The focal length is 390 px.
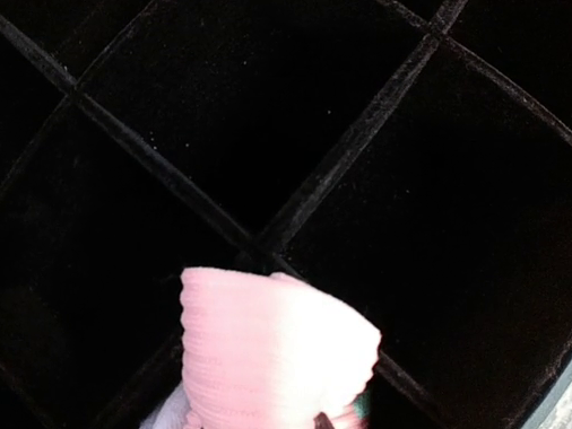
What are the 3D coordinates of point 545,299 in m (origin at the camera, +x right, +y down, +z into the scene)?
(0.077, 0.024, 0.096)

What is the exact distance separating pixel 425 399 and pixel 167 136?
13.1 centimetres

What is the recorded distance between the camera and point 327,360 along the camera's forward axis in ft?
0.25

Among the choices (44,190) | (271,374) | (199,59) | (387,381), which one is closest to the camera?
(271,374)

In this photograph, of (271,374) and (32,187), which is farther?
(32,187)

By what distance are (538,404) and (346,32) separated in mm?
128

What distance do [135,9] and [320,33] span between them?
93 millimetres

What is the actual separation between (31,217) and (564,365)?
0.17 meters

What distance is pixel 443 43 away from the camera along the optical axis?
10.4 cm

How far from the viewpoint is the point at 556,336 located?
80mm

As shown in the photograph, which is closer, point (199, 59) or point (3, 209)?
point (3, 209)

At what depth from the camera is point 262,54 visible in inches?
5.81

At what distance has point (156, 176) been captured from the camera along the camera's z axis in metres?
0.10

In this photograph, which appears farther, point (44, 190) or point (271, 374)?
point (44, 190)

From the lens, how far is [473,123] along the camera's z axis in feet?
0.41

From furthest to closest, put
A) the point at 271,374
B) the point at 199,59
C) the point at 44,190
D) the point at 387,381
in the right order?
1. the point at 199,59
2. the point at 44,190
3. the point at 387,381
4. the point at 271,374

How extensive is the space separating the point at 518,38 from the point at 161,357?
7.88 inches

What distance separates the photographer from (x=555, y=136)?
102 mm

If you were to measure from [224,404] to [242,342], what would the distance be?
1.4 centimetres

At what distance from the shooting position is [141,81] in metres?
0.12

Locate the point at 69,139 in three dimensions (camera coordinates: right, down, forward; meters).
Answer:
(-0.070, -0.025, 0.112)

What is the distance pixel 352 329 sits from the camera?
82 millimetres

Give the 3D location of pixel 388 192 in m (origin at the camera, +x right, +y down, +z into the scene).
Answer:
(0.039, -0.009, 0.147)
